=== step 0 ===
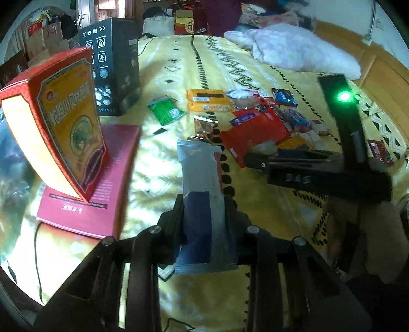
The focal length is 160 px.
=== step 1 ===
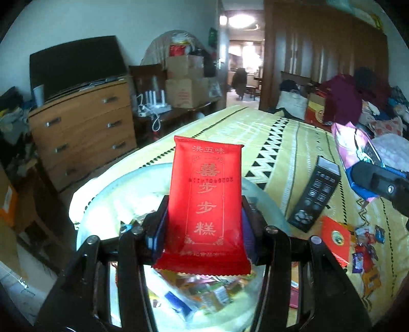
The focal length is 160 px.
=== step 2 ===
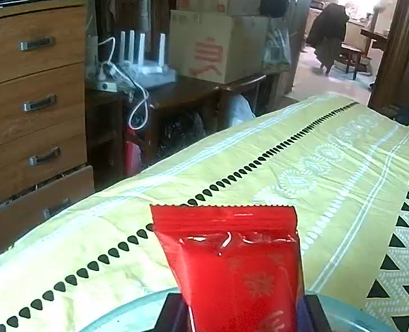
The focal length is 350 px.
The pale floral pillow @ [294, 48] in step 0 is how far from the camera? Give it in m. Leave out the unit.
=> 0.527
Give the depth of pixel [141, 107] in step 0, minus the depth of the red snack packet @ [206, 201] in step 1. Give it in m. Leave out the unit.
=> 0.170
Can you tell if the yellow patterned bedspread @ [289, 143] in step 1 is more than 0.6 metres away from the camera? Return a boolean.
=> true
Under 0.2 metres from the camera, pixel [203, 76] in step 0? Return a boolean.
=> false
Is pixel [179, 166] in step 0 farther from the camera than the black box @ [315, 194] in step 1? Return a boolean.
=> false
